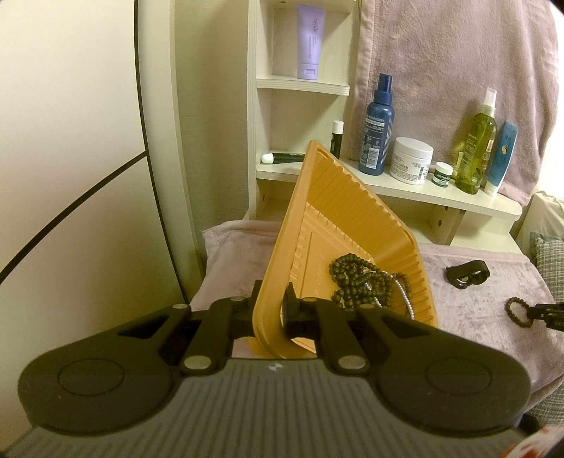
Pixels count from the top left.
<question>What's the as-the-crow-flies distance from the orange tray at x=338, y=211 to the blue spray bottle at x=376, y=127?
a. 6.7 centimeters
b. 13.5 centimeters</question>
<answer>b. 13.5 centimeters</answer>
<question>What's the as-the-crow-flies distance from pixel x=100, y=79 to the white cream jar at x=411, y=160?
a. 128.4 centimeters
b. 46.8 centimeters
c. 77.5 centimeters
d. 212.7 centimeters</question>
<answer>b. 46.8 centimeters</answer>
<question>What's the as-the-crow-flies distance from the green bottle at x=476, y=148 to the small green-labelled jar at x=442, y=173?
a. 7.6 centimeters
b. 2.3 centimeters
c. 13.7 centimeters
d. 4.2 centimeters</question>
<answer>a. 7.6 centimeters</answer>
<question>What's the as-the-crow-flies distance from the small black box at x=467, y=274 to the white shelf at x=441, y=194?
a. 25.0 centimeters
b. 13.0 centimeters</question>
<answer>b. 13.0 centimeters</answer>
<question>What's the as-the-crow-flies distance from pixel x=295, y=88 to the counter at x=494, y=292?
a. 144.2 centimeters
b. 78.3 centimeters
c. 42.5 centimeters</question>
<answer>c. 42.5 centimeters</answer>
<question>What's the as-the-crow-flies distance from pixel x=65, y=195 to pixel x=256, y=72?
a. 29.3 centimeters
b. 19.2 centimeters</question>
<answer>a. 29.3 centimeters</answer>
